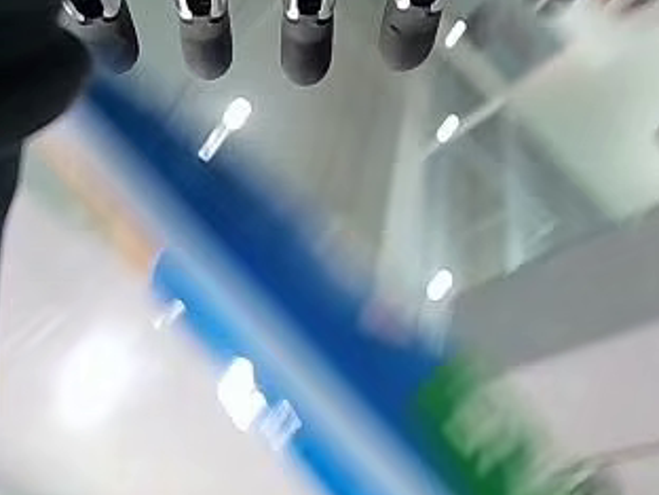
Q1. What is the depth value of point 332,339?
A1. 7.8 inches

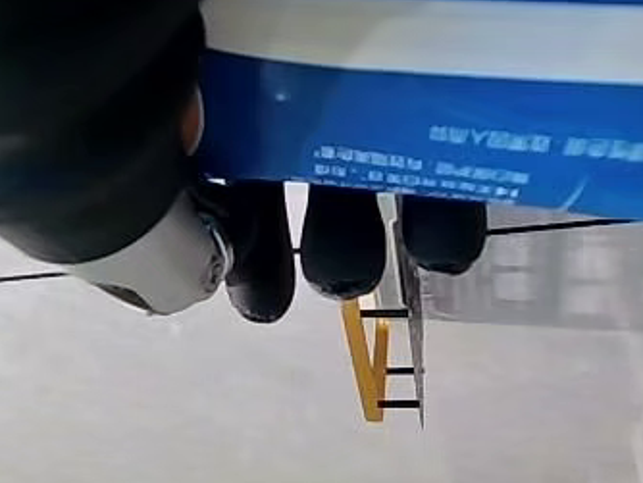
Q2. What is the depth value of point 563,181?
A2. 3.0 inches

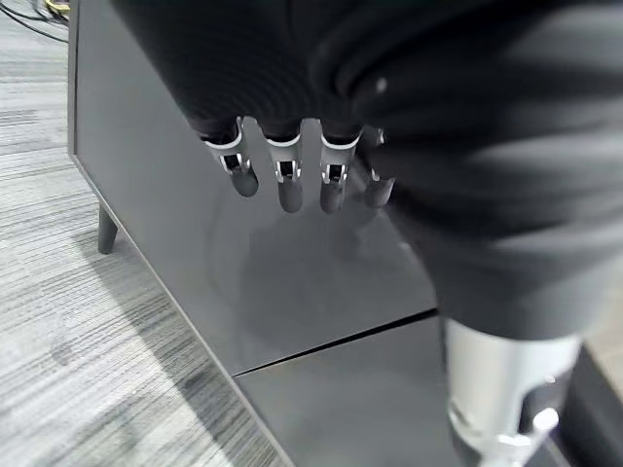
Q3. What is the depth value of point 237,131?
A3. 4.6 inches

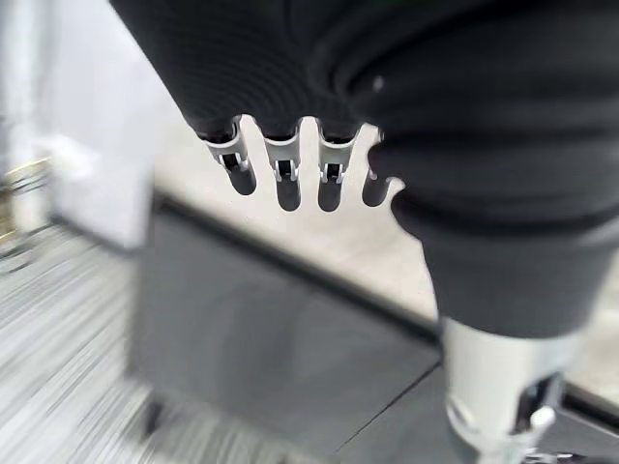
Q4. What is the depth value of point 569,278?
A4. 2.4 inches

